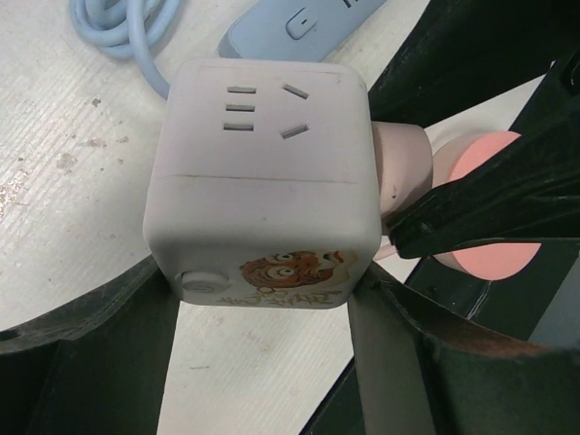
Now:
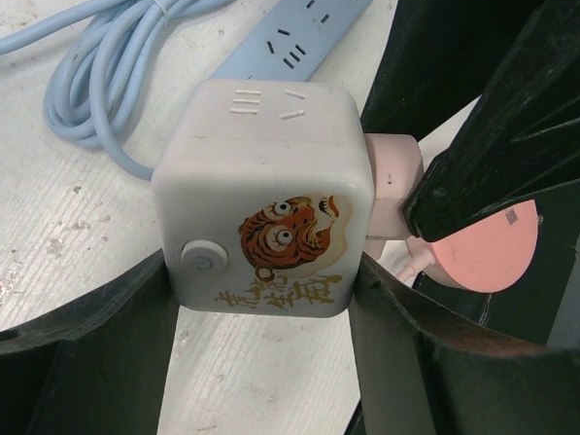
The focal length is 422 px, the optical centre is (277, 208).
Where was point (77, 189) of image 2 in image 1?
[96, 102]
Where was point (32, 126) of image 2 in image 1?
[54, 21]
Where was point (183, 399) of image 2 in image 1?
[179, 337]
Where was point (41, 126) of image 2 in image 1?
[63, 23]
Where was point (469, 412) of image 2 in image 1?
on the gripper
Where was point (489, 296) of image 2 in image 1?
[489, 282]
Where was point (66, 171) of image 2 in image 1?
[86, 80]
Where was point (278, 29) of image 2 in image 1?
out of view
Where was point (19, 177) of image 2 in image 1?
[34, 78]
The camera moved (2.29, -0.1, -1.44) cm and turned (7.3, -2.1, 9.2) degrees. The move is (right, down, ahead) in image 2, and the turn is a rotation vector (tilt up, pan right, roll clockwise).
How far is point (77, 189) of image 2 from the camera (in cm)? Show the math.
Match in image 1: (96, 102)
Lens distortion: small
Corrected for the turn = (96, 102) rotated by (-7.3, 2.1, -9.2) degrees = (107, 186)
Disparity in x = 107 - 77 = 30 px
Pixels from centre = 107 - 277 = -170 px
Depth = (focal length * move right - pixels from centre * move ahead) / disparity = (422 * 2.29 - (-170) * (-1.44)) / 30 = (966.38 - 244.8) / 30 = 721.58 / 30 = 24.1 cm
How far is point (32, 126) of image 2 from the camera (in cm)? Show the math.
Match in image 1: (54, 21)
Lens distortion: small
Corrected for the turn = (54, 21) rotated by (-7.3, 2.1, -9.2) degrees = (61, 119)
Disparity in x = 61 - 32 = 29 px
Pixels from centre = 61 - 277 = -216 px
Depth = (focal length * move right - pixels from centre * move ahead) / disparity = (422 * 2.29 - (-216) * (-1.44)) / 29 = (966.38 - 311.04) / 29 = 655.34 / 29 = 22.6 cm
